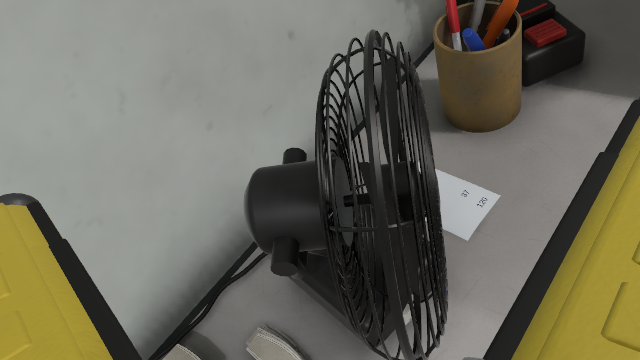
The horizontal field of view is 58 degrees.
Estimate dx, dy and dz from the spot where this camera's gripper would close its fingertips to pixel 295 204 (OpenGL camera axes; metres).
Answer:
(-0.018, -0.011, -0.252)

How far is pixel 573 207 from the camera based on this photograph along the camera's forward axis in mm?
82

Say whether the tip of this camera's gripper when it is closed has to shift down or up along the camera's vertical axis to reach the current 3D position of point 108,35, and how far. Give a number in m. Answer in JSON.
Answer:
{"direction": "up", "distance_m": 0.110}

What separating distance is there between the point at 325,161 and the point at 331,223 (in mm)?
39

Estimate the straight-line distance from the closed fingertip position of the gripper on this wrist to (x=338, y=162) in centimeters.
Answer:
27.3

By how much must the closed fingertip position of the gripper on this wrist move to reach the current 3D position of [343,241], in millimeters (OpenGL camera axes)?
(13, -36, -259)

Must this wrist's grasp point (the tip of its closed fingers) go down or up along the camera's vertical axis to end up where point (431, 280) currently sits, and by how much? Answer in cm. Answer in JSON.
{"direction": "down", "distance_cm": 4.8}

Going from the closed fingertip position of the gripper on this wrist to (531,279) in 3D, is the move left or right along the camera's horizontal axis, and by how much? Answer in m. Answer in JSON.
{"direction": "right", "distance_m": 0.025}

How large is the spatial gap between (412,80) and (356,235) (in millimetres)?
154

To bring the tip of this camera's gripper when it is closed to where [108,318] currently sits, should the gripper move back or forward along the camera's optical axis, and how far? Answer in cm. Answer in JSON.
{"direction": "back", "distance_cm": 3.5}

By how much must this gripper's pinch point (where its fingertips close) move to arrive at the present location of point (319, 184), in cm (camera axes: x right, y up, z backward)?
(-0.3, 0.2, -19.6)

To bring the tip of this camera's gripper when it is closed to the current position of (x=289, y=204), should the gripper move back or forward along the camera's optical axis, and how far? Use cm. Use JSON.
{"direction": "forward", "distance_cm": 25.3}

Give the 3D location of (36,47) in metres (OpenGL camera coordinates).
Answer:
(-0.190, 0.089, -0.385)

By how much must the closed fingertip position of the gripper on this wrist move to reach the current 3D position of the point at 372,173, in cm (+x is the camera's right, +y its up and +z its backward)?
(2.3, 0.8, -16.4)

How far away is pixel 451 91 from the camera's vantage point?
60.1 centimetres

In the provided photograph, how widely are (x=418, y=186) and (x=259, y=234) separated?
129 millimetres

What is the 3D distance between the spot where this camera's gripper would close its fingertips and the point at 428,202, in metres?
0.195

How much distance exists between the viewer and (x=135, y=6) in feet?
1.408

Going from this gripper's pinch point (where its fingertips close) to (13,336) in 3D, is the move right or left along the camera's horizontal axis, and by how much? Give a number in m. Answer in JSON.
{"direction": "left", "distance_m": 0.045}

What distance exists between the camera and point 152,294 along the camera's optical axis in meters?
0.548
